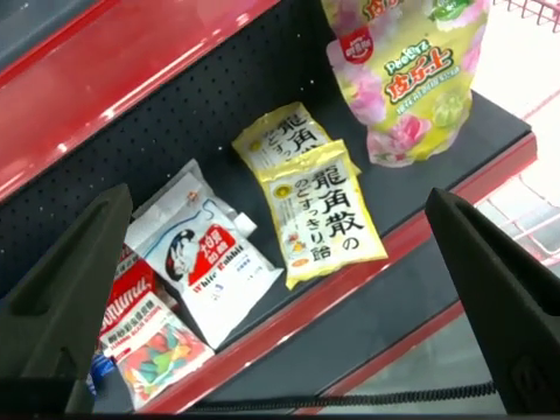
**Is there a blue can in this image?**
no

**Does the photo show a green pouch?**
yes

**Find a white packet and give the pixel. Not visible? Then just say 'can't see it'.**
(207, 263)

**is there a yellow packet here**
yes

